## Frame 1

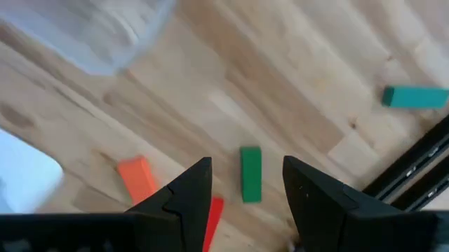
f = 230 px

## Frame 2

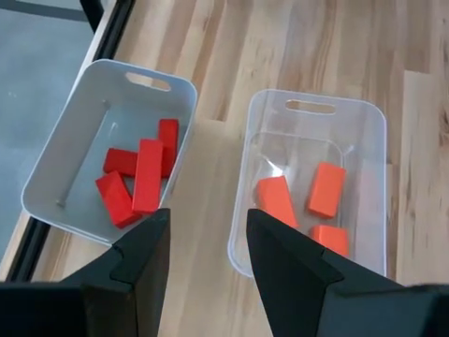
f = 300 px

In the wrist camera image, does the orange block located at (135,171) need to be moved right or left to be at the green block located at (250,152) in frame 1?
right
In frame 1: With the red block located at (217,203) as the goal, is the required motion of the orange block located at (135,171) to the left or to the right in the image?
right
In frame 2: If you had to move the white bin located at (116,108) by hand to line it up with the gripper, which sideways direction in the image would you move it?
right
